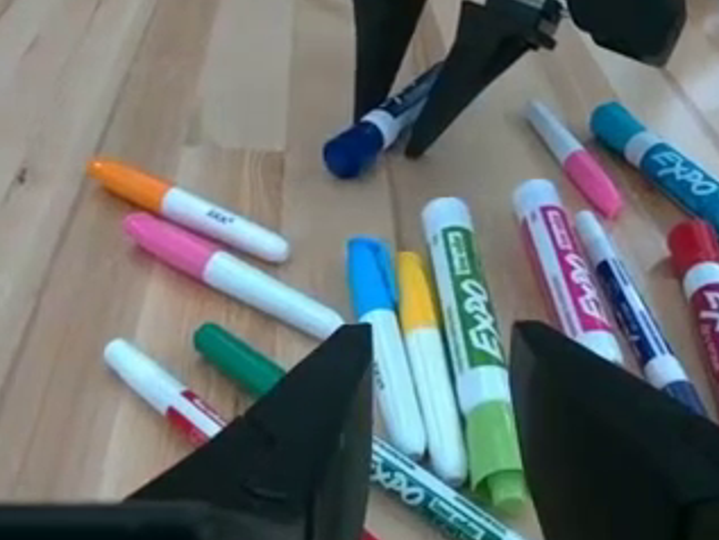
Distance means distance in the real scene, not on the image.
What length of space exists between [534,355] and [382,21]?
0.25 m

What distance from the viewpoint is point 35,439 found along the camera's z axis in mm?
204

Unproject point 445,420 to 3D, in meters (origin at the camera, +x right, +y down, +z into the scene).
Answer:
(0.025, 0.042, 0.210)

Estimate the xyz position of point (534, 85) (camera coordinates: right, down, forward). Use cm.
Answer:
(9.4, -10.0, 38.8)

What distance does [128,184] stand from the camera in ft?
0.91

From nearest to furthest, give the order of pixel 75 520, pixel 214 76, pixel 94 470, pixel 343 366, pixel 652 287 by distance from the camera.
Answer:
1. pixel 75 520
2. pixel 343 366
3. pixel 94 470
4. pixel 652 287
5. pixel 214 76

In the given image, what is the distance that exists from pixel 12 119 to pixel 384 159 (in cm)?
16.2

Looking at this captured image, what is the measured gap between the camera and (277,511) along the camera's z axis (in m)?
0.06

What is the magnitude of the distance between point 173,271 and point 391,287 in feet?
0.25

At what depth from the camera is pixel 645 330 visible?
0.796 ft

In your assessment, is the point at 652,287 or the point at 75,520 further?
the point at 652,287

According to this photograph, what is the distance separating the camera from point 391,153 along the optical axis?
325 mm

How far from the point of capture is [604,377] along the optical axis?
0.09m

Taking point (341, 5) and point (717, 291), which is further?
point (341, 5)

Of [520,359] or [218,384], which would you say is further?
[218,384]

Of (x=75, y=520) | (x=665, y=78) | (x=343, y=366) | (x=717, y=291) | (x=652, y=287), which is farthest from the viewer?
(x=665, y=78)

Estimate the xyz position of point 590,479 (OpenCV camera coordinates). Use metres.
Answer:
(0.025, 0.022, 0.078)

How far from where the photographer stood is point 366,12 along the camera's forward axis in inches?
12.17

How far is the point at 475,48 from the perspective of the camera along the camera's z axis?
291mm

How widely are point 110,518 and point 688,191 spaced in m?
0.31

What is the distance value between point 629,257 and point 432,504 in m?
0.15

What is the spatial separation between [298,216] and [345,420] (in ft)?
0.70

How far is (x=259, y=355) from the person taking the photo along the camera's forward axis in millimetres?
222
